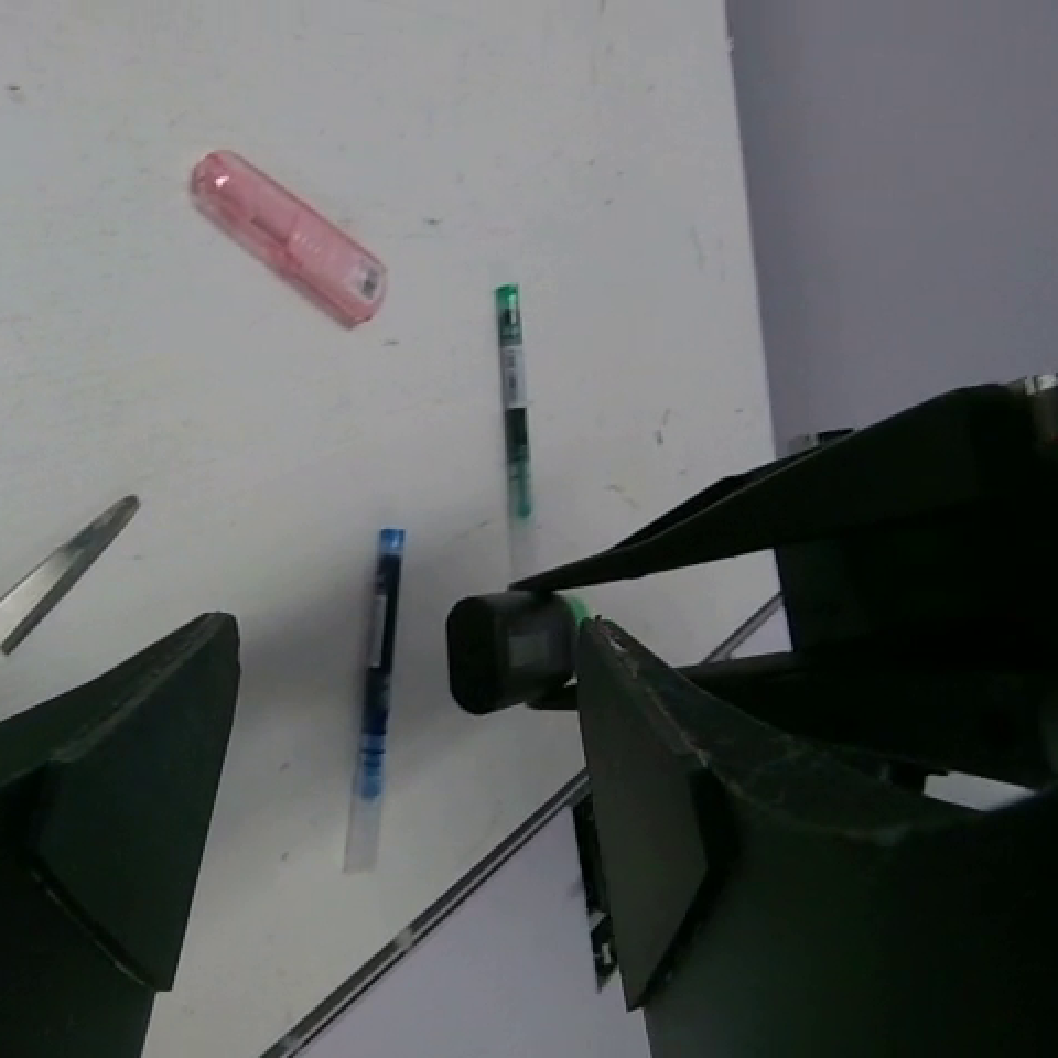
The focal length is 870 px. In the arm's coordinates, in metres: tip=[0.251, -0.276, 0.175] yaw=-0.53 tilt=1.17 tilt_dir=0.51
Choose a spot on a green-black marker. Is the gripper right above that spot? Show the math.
Green-black marker: at (508, 296)
Spot straight below the gripper: (6, 604)
Gap right in the image ≈ 0.224 m
Gap up in the image ≈ 0.140 m
Image right, in the arm's axes = (cos(yaw), sin(yaw)) = (cos(-0.53), sin(-0.53)) = (0.863, -0.506)
Image up, in the arm's axes = (-sin(yaw), cos(yaw)) = (0.506, 0.863)
Move = gap right × image right + gap up × image up = 0.224 × (0.863, -0.506) + 0.140 × (0.506, 0.863) = (0.264, 0.007) m
Target = tip + move = (0.251, -0.276) + (0.264, 0.007) = (0.515, -0.269) m
Distance to move = √(0.264² + 0.007²) = 0.264 m
Lined up (within 0.02 m)? 0.264 ≥ 0.02, so no
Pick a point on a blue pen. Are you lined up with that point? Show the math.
Blue pen: at (360, 849)
Spot straight below the gripper: (6, 604)
Gap right in the image ≈ 0.145 m
Gap up in the image ≈ -0.107 m
Image right, in the arm's axes = (cos(yaw), sin(yaw)) = (cos(-0.53), sin(-0.53)) = (0.863, -0.506)
Image up, in the arm's axes = (-sin(yaw), cos(yaw)) = (0.506, 0.863)
Move = gap right × image right + gap up × image up = 0.145 × (0.863, -0.506) + (-0.107) × (0.506, 0.863) = (0.071, -0.166) m
Target = tip + move = (0.251, -0.276) + (0.071, -0.166) = (0.322, -0.442) m
Distance to move = √(0.071² + (-0.166)²) = 0.181 m
Lined up (within 0.02 m)? 0.181 ≥ 0.02, so no
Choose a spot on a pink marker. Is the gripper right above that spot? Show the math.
Pink marker: at (347, 281)
Spot straight below the gripper: (6, 604)
Gap right in the image ≈ 0.118 m
Gap up in the image ≈ 0.120 m
Image right, in the arm's axes = (cos(yaw), sin(yaw)) = (cos(-0.53), sin(-0.53)) = (0.863, -0.506)
Image up, in the arm's axes = (-sin(yaw), cos(yaw)) = (0.506, 0.863)
Move = gap right × image right + gap up × image up = 0.118 × (0.863, -0.506) + 0.120 × (0.506, 0.863) = (0.163, 0.044) m
Target = tip + move = (0.251, -0.276) + (0.163, 0.044) = (0.414, -0.232) m
Distance to move = √(0.163² + 0.044²) = 0.169 m
Lined up (within 0.02 m)? 0.169 ≥ 0.02, so no
